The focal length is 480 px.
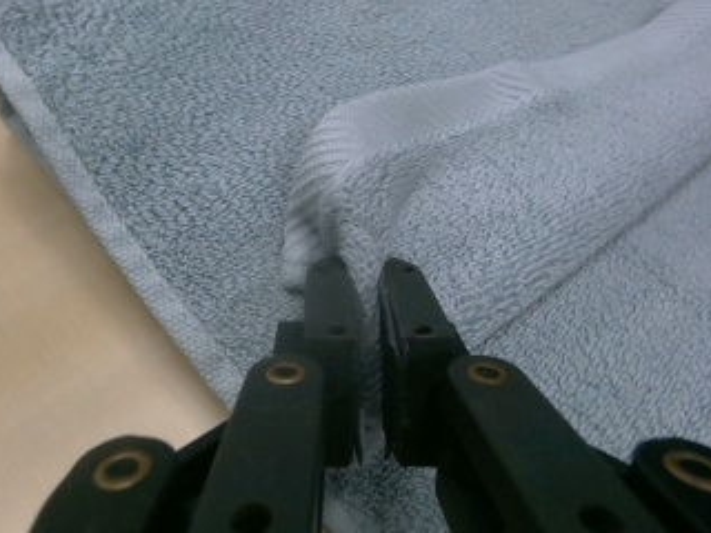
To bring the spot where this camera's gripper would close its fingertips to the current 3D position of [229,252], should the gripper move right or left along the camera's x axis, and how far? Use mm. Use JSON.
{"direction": "left", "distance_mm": 31}

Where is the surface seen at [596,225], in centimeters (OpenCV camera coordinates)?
(7.8, -1.3, 16.4)

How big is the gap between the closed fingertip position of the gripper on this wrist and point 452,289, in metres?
0.027

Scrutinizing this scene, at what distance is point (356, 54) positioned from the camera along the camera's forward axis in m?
0.185

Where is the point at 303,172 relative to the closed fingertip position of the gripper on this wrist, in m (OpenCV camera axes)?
(-0.013, -0.032, 0.011)

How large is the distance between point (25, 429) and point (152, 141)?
0.261 feet

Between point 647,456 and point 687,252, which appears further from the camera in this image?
point 687,252

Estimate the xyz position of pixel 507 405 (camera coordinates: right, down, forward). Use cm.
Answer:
(1.9, 1.8, 6.4)

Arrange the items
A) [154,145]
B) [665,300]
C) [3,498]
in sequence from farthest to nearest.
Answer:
[665,300] → [154,145] → [3,498]

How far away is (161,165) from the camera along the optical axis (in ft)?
0.419

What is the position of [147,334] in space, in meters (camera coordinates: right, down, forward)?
(-0.048, 0.016, 0.108)

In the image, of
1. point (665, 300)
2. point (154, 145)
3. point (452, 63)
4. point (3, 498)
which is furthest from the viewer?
point (452, 63)

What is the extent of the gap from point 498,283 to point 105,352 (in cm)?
10.3

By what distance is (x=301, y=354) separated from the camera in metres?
0.082

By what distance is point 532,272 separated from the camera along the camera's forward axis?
14.1cm

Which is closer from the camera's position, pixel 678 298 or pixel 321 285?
pixel 321 285

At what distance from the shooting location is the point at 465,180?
0.498ft

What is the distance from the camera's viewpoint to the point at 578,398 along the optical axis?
4.90 inches

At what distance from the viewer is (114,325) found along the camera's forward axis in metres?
0.119

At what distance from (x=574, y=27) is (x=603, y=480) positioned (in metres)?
0.254

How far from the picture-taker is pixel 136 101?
13.5 cm

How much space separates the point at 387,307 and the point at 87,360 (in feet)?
0.253

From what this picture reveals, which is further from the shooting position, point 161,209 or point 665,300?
point 665,300

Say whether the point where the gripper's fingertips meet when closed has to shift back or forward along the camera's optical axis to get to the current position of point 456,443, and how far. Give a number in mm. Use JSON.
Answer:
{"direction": "back", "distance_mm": 42}

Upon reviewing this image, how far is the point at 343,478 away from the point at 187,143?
0.100m

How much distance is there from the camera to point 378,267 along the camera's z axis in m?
0.108

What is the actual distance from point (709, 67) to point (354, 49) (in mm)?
173
